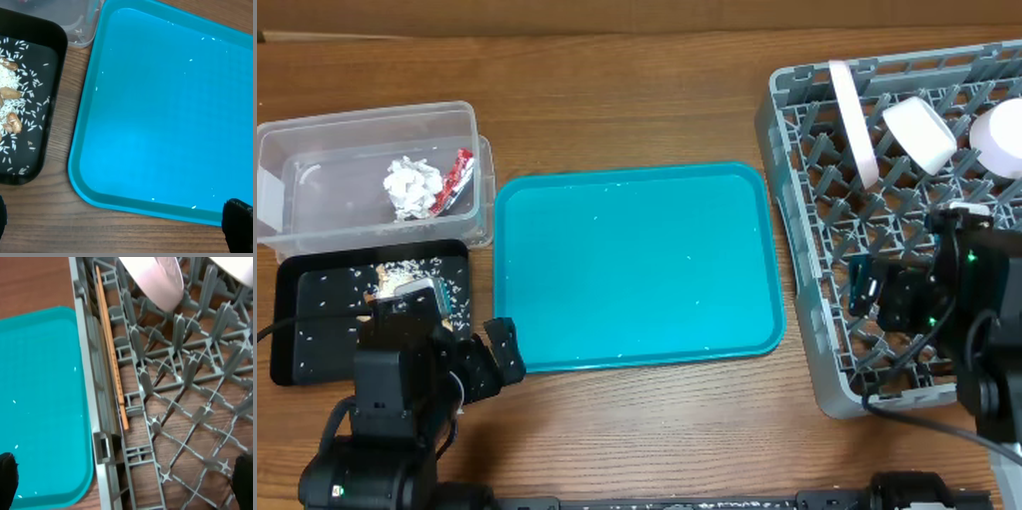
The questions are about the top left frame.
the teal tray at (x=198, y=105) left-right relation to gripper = right
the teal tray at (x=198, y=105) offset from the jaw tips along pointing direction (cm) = 24.7
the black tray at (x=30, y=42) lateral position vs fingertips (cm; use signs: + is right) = -10.9
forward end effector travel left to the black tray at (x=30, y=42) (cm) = 24.0
